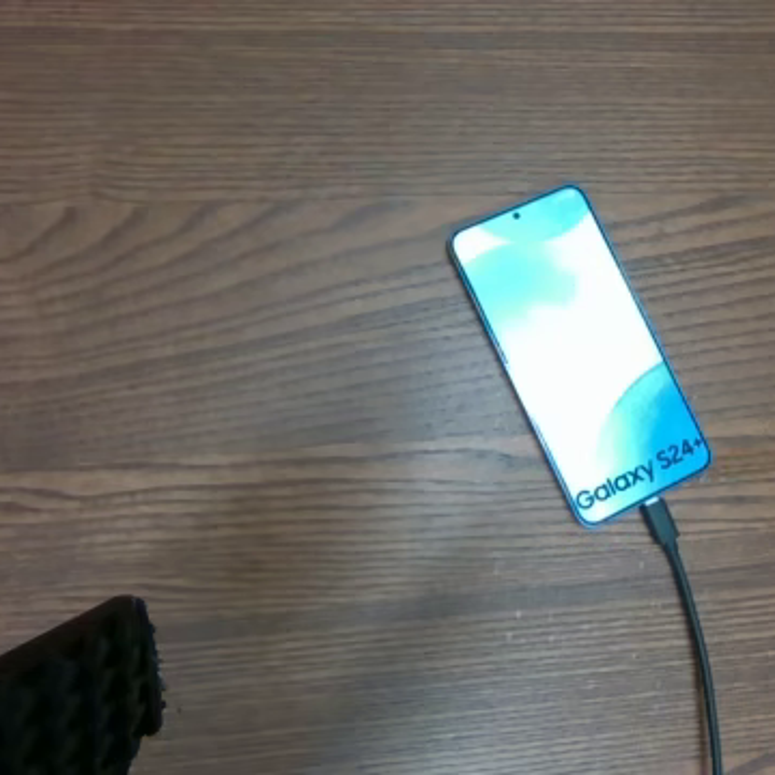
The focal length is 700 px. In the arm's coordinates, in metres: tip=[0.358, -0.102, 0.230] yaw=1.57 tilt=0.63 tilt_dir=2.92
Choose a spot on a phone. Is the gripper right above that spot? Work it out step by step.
Phone: at (567, 326)
Spot straight below the gripper: (410, 536)
Gap right in the image ≈ 0.072 m
Gap up in the image ≈ 0.102 m
Image right, in the arm's axes = (cos(yaw), sin(yaw)) = (cos(1.57), sin(1.57)) = (0.001, 1.000)
Image up, in the arm's axes = (-sin(yaw), cos(yaw)) = (-1.000, 0.001)
Move = gap right × image right + gap up × image up = 0.072 × (0.001, 1.000) + 0.102 × (-1.000, 0.001) = (-0.102, 0.072) m
New position = tip + move = (0.358, -0.102) + (-0.102, 0.072) = (0.256, -0.030) m
Distance to move = √((-0.102)² + 0.072²) = 0.125 m
Lined up (within 0.02 m)? 0.125 ≥ 0.02, so no
